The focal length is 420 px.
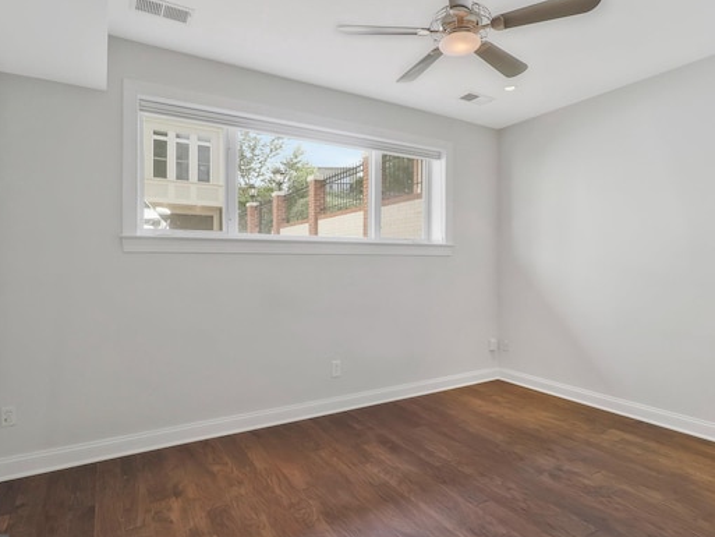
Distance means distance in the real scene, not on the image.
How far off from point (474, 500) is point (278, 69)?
3034mm

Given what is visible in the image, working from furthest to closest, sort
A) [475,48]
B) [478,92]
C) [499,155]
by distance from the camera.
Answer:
[499,155] > [478,92] > [475,48]

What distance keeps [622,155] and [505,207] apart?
120cm

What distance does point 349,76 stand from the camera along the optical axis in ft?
10.3

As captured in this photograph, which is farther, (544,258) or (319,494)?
(544,258)

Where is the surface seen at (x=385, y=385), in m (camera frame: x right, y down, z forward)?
(0.25, 1.04, 3.68)

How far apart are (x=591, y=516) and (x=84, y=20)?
10.9 ft

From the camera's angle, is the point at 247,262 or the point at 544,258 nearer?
the point at 247,262

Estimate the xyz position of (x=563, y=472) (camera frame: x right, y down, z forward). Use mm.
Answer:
(1210, 1193, 2432)

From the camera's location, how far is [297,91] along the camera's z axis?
323 cm

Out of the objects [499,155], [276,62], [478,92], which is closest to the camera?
[276,62]

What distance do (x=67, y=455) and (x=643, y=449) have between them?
362cm

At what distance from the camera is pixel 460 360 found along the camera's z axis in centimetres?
417

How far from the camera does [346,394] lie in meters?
3.47

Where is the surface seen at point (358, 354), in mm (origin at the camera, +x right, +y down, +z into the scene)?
(12, 734, 3532)

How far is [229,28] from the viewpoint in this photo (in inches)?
99.3

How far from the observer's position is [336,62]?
2.93 metres

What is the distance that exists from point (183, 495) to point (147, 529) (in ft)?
0.91

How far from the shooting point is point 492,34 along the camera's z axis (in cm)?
261

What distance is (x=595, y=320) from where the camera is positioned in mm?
3599

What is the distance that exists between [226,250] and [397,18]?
1.84 m

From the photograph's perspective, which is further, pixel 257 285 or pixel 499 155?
pixel 499 155

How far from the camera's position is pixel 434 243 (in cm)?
396
